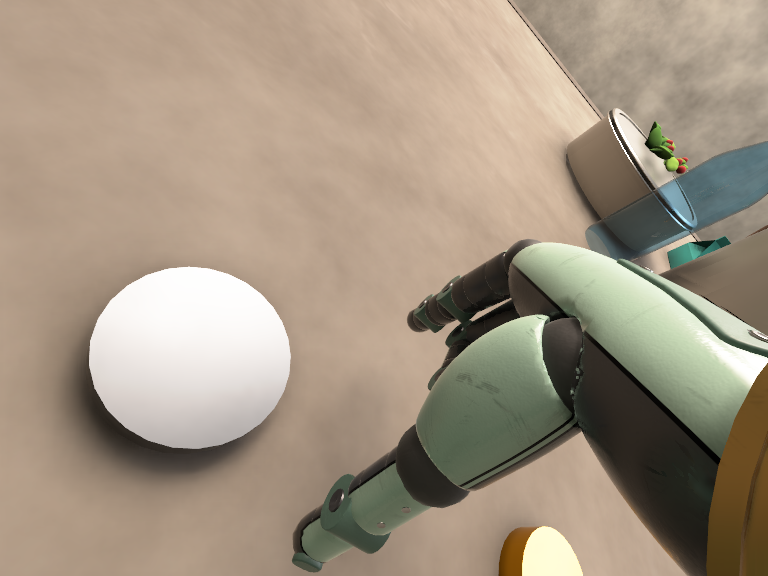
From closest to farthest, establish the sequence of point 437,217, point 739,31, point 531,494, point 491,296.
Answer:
point 491,296
point 531,494
point 437,217
point 739,31

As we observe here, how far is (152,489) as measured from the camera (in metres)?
0.129

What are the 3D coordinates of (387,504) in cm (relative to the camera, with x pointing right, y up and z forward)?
(0.1, -5.0, 9.2)

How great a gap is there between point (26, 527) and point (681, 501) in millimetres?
152

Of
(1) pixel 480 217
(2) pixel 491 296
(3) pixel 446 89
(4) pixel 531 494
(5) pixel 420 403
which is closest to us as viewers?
(2) pixel 491 296

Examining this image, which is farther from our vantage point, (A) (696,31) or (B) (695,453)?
(A) (696,31)

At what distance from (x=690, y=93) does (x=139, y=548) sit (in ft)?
9.955

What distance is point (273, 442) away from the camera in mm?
158

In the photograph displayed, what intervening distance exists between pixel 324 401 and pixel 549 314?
0.123m

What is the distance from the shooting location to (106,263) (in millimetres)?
150

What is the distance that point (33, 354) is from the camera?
125 mm

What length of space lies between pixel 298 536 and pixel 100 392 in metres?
0.074

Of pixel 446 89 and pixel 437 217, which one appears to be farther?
pixel 446 89

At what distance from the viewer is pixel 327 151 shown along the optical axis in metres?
0.258

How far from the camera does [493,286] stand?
0.416 ft

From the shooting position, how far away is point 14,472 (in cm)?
11.2

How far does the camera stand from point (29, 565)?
0.106 m

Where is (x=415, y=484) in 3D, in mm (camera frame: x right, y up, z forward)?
(7, -42, 86)

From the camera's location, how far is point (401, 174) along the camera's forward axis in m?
0.300

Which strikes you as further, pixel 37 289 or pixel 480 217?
pixel 480 217

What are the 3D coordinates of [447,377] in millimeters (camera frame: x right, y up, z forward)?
(13, -19, 85)

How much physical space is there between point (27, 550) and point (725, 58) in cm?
305.3

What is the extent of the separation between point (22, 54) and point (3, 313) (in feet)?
0.378
